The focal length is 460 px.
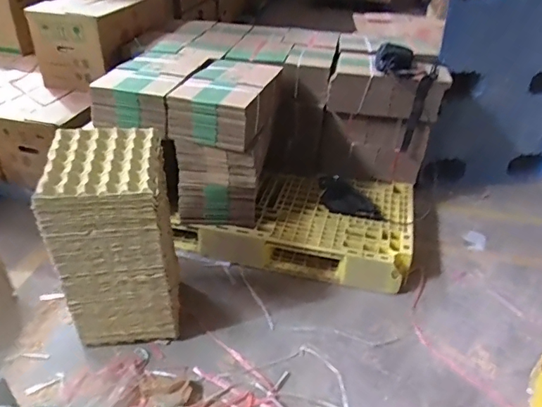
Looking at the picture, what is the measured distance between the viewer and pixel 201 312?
1.569 m

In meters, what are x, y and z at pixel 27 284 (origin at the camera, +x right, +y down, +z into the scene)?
(-0.835, 0.279, 1.591)

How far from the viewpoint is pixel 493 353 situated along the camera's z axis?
59.58 inches

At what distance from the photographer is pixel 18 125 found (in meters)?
1.729

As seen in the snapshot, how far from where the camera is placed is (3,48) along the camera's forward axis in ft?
7.672

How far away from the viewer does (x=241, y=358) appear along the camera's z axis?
55.23 inches

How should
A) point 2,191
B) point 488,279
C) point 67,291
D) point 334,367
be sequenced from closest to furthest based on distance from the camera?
point 67,291, point 334,367, point 488,279, point 2,191

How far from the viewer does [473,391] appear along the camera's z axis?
1362 millimetres

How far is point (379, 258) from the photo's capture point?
1.605 metres

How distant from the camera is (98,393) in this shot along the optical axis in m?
1.301

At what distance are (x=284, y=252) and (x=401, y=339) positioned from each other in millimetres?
504

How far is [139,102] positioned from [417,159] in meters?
1.147

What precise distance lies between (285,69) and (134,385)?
1292mm

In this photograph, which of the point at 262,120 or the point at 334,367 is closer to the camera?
the point at 334,367

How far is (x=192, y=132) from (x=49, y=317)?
2.492 feet

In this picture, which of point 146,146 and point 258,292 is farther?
point 258,292

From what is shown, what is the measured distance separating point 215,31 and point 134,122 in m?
0.740

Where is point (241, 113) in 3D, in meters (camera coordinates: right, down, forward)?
(-0.092, -0.286, 1.463)

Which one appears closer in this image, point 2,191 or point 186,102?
point 186,102

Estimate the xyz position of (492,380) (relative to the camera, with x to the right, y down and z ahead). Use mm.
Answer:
(676, 541, 1416)

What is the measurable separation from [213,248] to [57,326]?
1.944 ft

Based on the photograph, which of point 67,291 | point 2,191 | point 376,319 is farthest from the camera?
point 2,191

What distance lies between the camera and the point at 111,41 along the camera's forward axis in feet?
6.145
